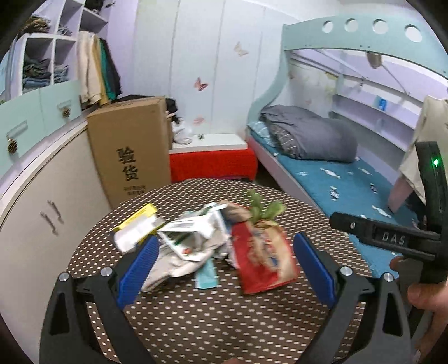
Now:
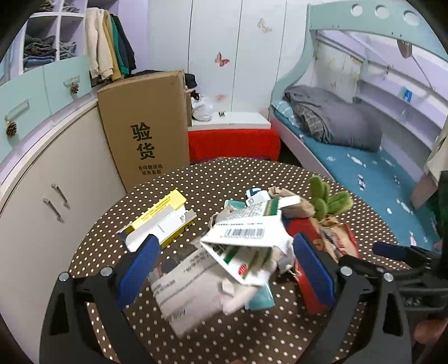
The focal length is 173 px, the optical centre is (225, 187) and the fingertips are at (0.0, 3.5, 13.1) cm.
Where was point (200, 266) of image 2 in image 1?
[164, 252]
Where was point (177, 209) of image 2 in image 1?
[150, 216]
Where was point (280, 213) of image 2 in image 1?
[208, 214]
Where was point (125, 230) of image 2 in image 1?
[113, 230]
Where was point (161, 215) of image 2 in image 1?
[138, 221]
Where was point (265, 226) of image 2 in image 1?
[196, 221]
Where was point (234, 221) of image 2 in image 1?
[182, 220]
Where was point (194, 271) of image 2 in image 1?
[160, 255]
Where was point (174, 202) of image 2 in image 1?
[148, 211]
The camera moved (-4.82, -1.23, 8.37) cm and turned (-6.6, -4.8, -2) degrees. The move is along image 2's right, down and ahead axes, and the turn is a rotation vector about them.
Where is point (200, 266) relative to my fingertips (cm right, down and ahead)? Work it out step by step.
Same point in image 1: (164, 252)
Lens distortion: small
Without the rotation = (164, 252) rotated by (6.6, 4.8, 2) degrees = (180, 227)
Shift in y = 227 - 266 = -39 px
Pixels from centre = 227 - 187 = 40 px
Depth = (focal length * move down - pixels from centre * move ahead) / shift = (173 * (-1.23) - 40 * 8.37) / (-39) = (-212.79 - 334.8) / (-39) = -547.59 / (-39) = 14.0 cm
Right of the camera ≈ -2.2 cm
Down from the camera ≈ 7.0 cm
From the fingertips = (right, down, depth) - fingertips = (-2.2, 7.0, 14.0) - (0.0, 3.5, 13.1) = (-2.2, 3.5, 0.9) cm
Between the fingers? no
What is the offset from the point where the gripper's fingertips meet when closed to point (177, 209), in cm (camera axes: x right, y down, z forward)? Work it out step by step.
Same point in image 1: (150, 216)
Lens distortion: too large to triangulate
Depth by eye ≈ 20.1 cm
Right of the camera ≈ -5.8 cm
Down from the camera ≈ 2.7 cm
From the fingertips = (right, down, depth) - fingertips = (-5.8, 2.7, 20.1) - (0.0, 3.5, 13.1) = (-5.8, -0.8, 7.0) cm
Between the fingers? no
